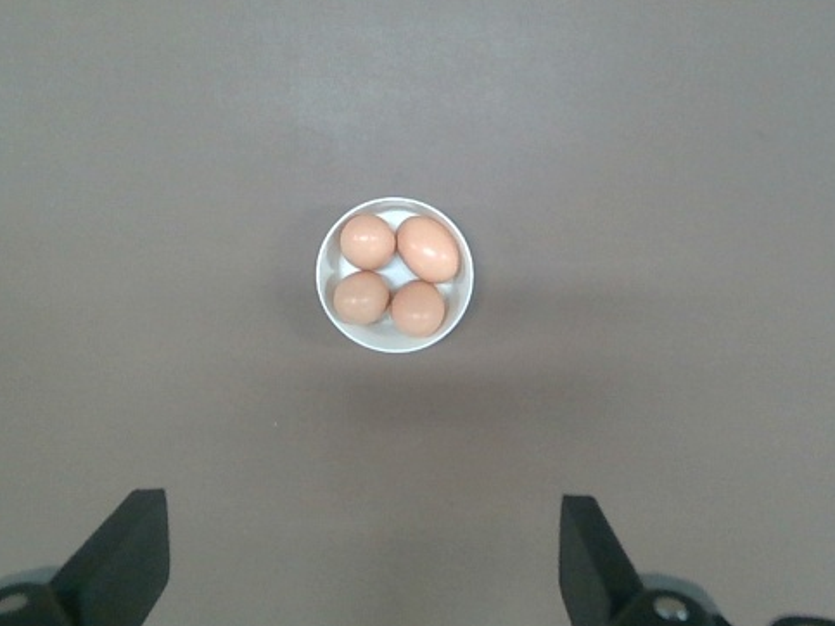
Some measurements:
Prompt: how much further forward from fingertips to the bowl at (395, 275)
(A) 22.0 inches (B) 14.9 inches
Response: B

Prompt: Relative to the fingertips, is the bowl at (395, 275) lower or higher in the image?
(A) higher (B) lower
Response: A

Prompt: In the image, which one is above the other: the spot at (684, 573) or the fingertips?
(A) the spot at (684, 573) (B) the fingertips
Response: B

